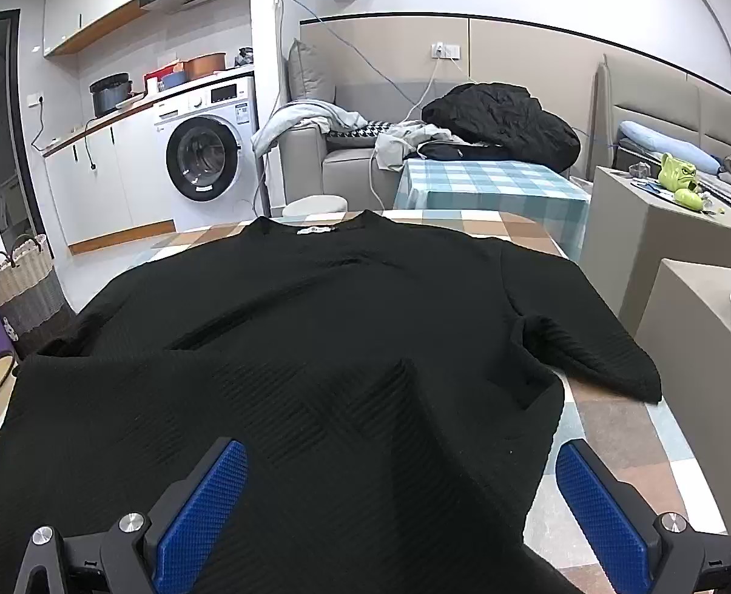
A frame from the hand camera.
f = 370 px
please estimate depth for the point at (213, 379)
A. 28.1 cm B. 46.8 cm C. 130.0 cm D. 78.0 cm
A
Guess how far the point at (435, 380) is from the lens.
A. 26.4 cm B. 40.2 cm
A
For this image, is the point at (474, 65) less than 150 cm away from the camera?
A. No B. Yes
A
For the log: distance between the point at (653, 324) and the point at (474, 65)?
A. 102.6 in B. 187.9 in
A
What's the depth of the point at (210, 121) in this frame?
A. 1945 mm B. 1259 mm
A
